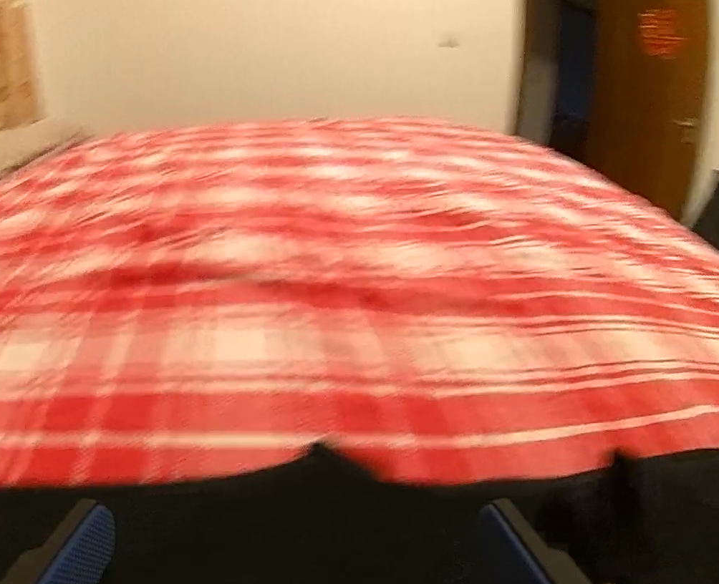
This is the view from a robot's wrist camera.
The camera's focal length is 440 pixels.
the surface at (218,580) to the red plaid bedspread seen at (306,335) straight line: 7 in
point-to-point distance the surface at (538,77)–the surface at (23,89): 161 in
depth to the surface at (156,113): 69 in
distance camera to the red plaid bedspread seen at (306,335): 12 in
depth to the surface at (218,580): 5 in
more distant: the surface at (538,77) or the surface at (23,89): The surface at (538,77)
